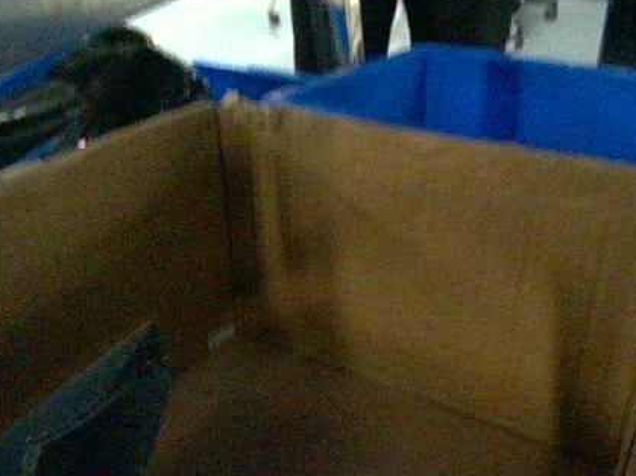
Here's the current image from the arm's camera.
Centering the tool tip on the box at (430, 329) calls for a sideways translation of 0.03 metres to the right.
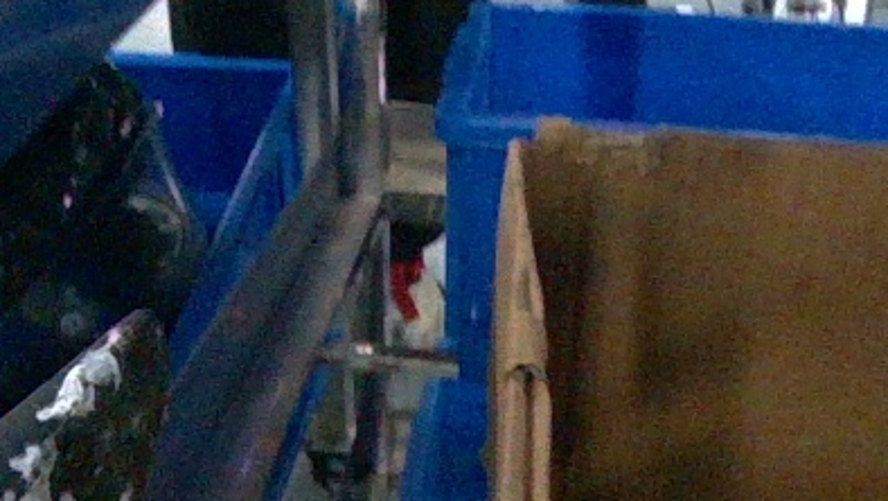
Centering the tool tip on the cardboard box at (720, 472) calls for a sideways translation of 0.11 metres to the right.
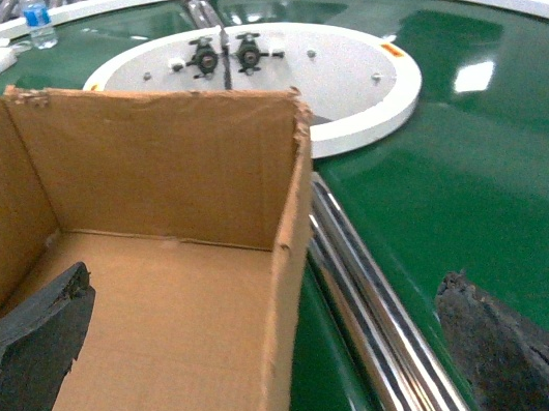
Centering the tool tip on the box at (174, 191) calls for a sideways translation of 0.07 metres to the left.
